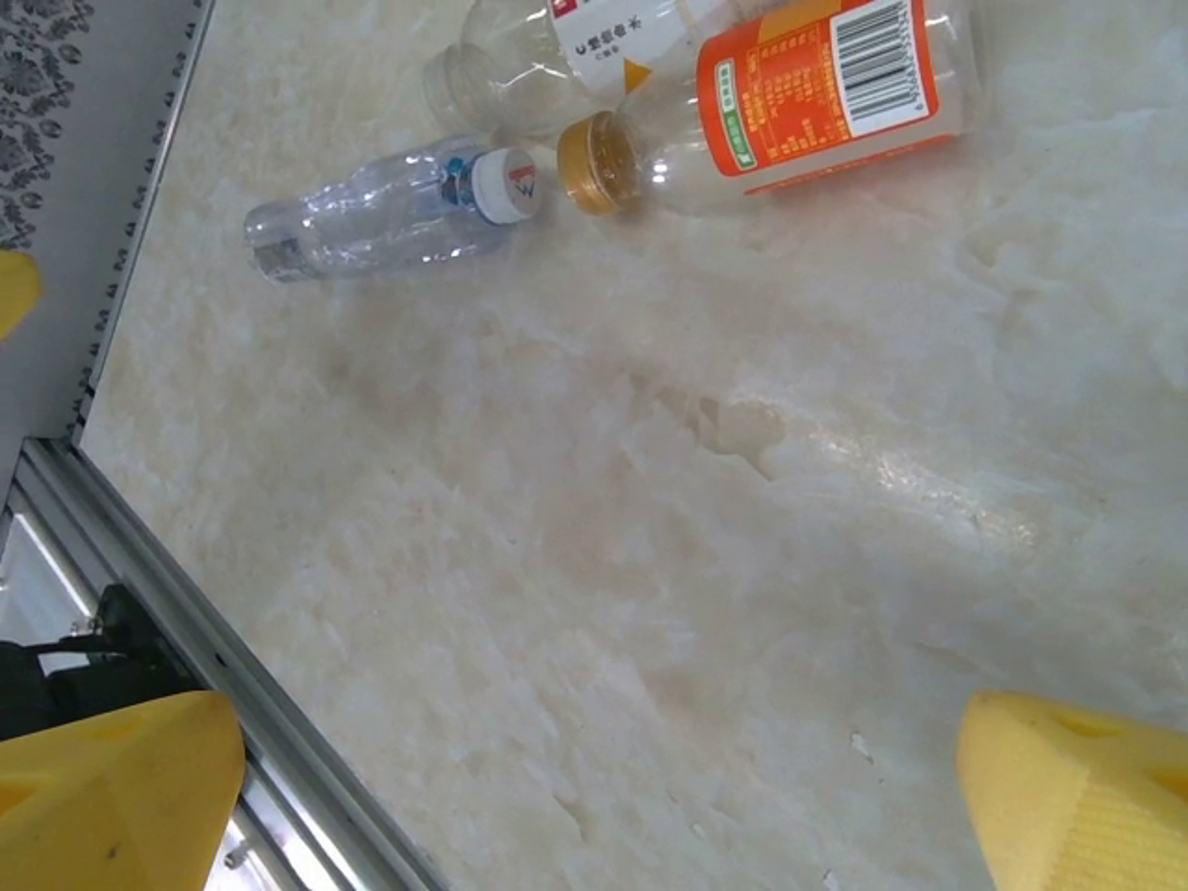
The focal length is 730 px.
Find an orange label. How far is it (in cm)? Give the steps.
Pixel: (819, 75)
Edge pixels: (700, 109), (925, 42)
Size in the image = sqrt((925 - 700)^2 + (109 - 42)^2) = 235 px
Physical size: about 7.4 cm
Depth = focal length * physical size / size in the image = 730 * 7.4 / 235 = 23.0 cm
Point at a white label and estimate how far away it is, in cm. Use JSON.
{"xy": [877, 56], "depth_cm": 22.3}
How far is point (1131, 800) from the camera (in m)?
0.065
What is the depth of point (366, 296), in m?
0.429
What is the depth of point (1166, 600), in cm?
22.6
